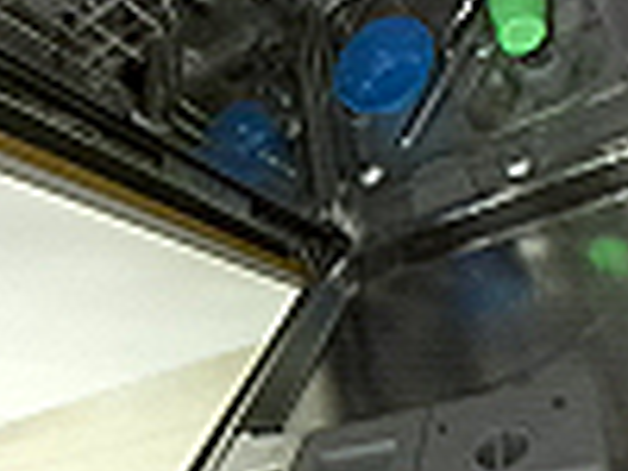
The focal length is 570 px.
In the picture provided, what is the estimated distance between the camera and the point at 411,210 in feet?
2.386

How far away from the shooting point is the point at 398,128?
2.427 ft

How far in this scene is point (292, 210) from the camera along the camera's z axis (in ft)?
2.514

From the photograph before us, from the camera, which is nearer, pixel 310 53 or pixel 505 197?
pixel 505 197

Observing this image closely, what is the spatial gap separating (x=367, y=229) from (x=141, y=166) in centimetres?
32.8

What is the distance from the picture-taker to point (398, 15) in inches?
30.78

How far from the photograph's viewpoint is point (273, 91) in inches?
30.60

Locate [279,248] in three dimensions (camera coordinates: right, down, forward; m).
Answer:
(-0.044, 0.017, 0.764)

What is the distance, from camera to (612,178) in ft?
1.765

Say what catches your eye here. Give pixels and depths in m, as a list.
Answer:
- blue bowl [386,65]: 0.724 m

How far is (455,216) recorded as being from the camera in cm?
62.0

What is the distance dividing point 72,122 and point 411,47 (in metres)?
0.415

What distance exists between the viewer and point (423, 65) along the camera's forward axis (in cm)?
71.1

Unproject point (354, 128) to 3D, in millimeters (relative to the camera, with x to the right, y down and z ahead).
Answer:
(60, -153, 816)

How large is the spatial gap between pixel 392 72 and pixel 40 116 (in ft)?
1.327

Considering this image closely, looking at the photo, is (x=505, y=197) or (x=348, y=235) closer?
(x=505, y=197)

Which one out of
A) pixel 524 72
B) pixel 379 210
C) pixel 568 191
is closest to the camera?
pixel 568 191

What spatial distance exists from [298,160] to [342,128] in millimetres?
78
